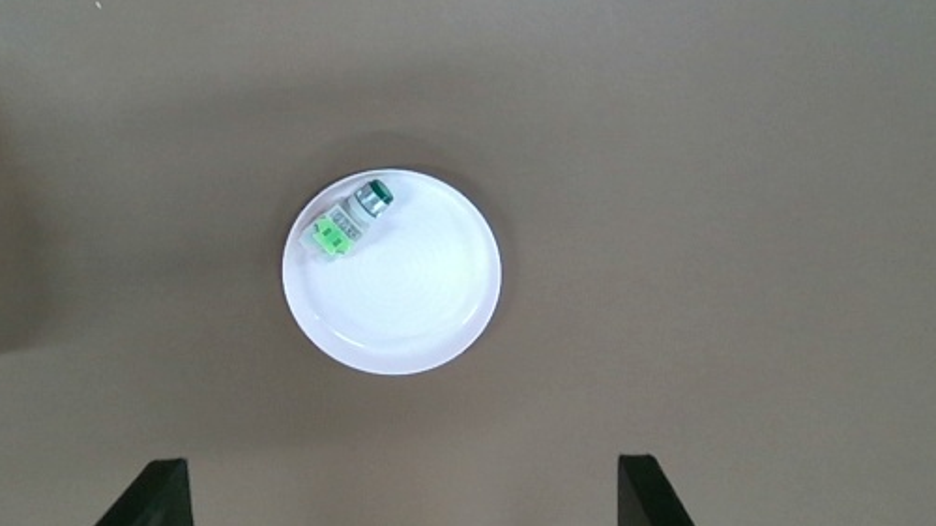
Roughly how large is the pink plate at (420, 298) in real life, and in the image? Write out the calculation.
Physical size ≈ 18.5 cm
Edge pixels: (283, 272), (500, 272)
Size in the image = 500 - 283 = 217 px
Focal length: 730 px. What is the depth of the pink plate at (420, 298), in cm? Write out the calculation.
Depth = focal length · physical size / size in the image = 730 · 18.5 / 217 = 62.2 cm
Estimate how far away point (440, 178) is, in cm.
61.1
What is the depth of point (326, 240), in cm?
59.1
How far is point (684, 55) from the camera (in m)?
0.585
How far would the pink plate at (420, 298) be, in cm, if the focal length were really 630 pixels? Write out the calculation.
Depth = focal length · physical size / size in the image = 630 · 18.5 / 217 = 53.7 cm
